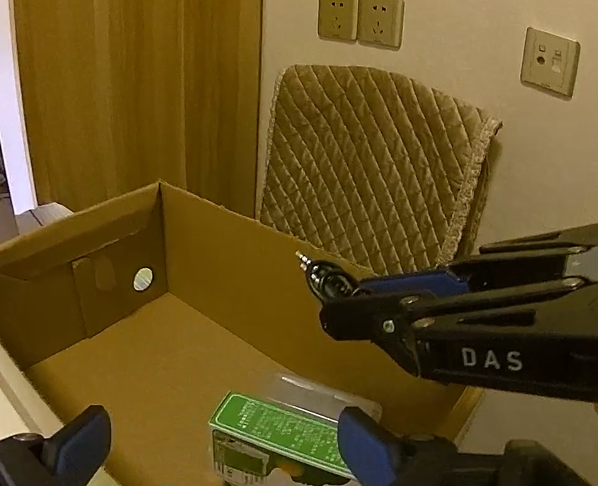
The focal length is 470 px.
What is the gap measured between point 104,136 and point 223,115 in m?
0.272

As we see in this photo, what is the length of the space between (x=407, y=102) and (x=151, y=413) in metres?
0.589

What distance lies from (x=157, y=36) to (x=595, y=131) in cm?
70.2

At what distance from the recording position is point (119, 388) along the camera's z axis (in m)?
0.369

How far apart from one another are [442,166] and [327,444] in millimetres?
541

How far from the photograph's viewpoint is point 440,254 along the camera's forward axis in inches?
28.36

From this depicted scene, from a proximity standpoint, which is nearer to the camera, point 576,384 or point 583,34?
point 576,384

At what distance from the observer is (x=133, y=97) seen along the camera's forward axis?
2.371ft

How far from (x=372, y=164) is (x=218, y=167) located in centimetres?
33.8

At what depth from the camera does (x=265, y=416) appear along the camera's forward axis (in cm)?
25.9

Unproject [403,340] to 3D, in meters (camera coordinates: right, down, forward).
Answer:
(0.040, 0.035, 0.169)

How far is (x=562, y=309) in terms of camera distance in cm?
12.2

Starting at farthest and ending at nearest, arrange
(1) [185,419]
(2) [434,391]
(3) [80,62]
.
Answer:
(3) [80,62] → (1) [185,419] → (2) [434,391]

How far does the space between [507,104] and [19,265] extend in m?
0.681

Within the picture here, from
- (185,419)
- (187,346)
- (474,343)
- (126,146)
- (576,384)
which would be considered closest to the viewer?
(576,384)

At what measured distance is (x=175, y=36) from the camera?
744mm

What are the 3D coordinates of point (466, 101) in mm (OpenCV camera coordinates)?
(272, -230, 700)

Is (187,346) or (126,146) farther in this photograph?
(126,146)

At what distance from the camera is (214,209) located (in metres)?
0.395

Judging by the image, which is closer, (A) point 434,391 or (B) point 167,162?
(A) point 434,391

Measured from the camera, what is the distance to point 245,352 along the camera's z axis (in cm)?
42.7

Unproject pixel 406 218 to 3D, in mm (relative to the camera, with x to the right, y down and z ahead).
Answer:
(174, -41, 751)

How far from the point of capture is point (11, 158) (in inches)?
26.02
